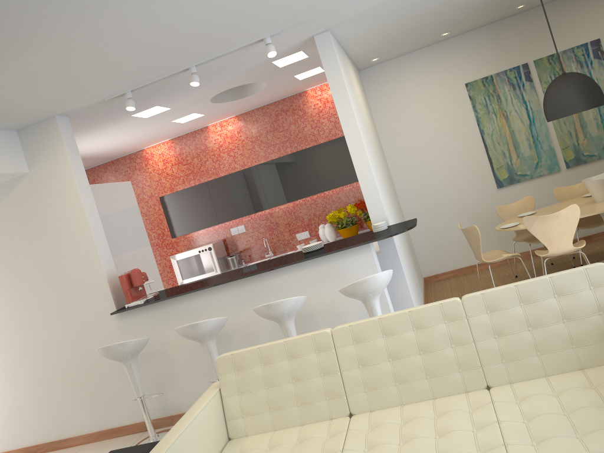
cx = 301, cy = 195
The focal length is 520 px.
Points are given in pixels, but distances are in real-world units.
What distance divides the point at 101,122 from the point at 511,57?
528 cm

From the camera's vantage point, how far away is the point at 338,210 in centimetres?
766

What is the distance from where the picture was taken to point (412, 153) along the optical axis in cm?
737

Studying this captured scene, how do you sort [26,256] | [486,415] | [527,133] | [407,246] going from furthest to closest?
[527,133]
[407,246]
[26,256]
[486,415]

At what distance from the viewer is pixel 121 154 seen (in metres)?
8.27

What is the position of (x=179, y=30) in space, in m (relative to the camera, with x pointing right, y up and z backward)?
(-0.92, 1.23, -3.91)

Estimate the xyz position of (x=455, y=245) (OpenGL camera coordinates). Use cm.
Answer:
(215, -69, -733)

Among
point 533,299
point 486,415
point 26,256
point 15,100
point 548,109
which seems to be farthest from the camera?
point 548,109

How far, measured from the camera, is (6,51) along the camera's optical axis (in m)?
3.35

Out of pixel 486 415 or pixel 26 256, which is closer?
pixel 486 415

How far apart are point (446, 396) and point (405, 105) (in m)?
5.10

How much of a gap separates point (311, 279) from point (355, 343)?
1.53 meters

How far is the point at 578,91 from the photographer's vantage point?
538 centimetres

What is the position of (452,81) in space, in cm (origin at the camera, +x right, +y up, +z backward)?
(206, 157, -718)

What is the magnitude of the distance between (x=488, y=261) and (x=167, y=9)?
4074 mm

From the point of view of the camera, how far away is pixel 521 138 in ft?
23.0

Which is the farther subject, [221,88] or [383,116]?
[383,116]

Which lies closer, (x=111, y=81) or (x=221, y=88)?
(x=111, y=81)

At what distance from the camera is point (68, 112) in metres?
5.13

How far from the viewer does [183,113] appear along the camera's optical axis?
6718 mm

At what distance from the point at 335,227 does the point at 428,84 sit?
2.37 meters

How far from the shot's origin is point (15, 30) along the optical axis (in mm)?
3113

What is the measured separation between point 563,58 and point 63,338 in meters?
6.83
